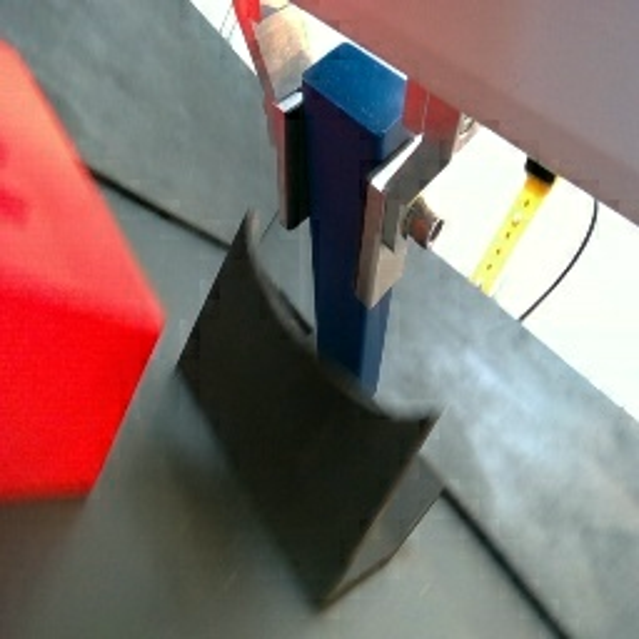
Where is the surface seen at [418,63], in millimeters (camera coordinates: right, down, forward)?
(20, -36, 72)

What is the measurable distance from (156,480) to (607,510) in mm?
371

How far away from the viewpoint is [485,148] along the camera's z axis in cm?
61.3

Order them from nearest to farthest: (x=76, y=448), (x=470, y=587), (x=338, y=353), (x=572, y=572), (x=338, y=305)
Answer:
(x=76, y=448) → (x=338, y=305) → (x=338, y=353) → (x=470, y=587) → (x=572, y=572)

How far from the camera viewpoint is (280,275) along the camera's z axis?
0.486 metres

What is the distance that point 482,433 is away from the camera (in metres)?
0.369

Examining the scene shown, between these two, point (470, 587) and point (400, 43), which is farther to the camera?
point (470, 587)

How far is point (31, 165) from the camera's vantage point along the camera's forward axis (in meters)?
0.131

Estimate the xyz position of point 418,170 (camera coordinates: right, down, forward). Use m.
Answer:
(0.028, -0.030, 0.103)

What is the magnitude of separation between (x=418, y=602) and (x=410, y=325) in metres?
0.271

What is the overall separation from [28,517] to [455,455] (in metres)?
0.330

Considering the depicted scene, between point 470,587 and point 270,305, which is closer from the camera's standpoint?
point 270,305

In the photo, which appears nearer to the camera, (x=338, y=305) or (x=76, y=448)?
(x=76, y=448)

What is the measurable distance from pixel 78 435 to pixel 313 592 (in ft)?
0.317

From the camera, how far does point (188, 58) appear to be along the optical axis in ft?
1.442

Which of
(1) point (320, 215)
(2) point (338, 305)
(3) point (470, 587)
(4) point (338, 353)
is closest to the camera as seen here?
(1) point (320, 215)

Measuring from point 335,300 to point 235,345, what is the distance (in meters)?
0.055

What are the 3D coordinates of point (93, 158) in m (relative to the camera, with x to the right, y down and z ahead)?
(-0.191, -0.108, 0.339)

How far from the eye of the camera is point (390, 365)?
41.0 cm

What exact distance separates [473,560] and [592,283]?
1.232ft

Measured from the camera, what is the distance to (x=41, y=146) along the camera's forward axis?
0.497ft

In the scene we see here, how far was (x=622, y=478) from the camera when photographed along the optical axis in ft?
1.139

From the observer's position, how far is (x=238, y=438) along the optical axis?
0.183 m
